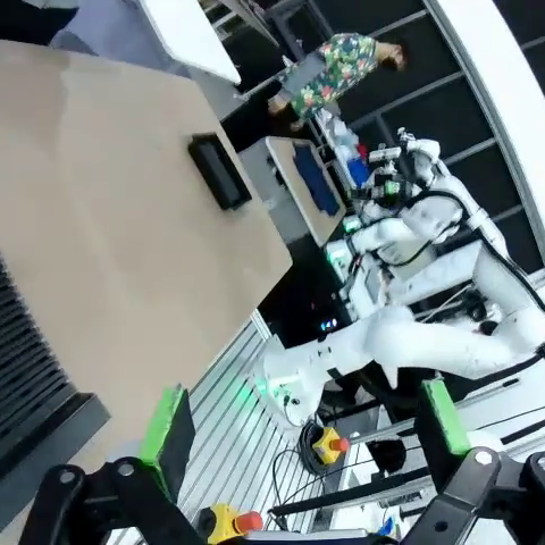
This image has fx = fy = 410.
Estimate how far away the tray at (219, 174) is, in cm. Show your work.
Actual size ~ 19.0 cm
Opposite edges: (197, 134), (239, 207)
Size in pixels = sqrt((239 - 197)**2 + (207 - 134)**2) = 84 px
Distance from the camera = focal length * actual size / size in pixels = 410 * 19.0 / 84 = 92.7 cm
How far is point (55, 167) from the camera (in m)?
0.458
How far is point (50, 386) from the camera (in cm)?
31.8
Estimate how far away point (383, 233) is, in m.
2.037
